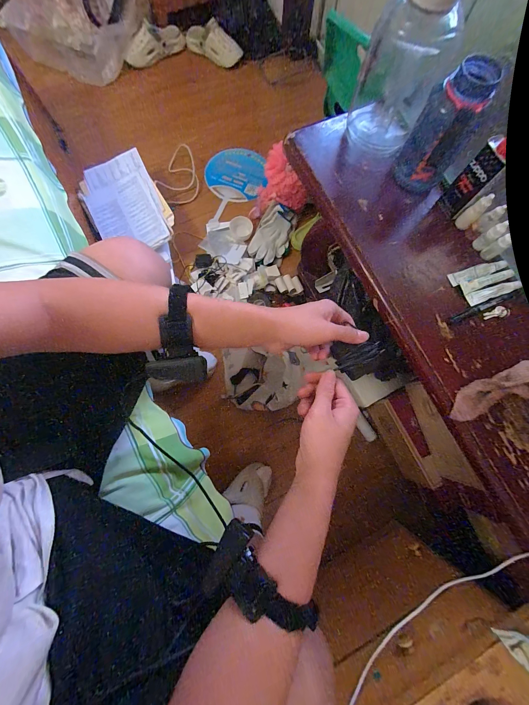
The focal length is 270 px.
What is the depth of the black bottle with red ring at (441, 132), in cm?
44.1
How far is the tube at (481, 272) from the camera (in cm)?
48.0
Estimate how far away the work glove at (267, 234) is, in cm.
99.9
